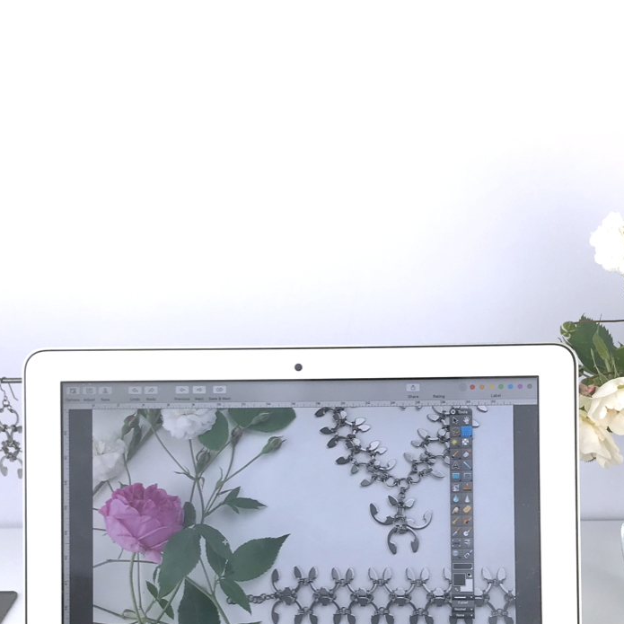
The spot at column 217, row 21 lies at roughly 0.80 m from the camera.
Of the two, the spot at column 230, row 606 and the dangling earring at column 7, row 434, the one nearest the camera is the spot at column 230, row 606.
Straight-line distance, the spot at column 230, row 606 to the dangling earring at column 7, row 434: 0.21 m.
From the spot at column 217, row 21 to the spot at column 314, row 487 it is 0.31 m.
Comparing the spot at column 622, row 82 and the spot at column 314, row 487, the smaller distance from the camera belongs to the spot at column 314, row 487.
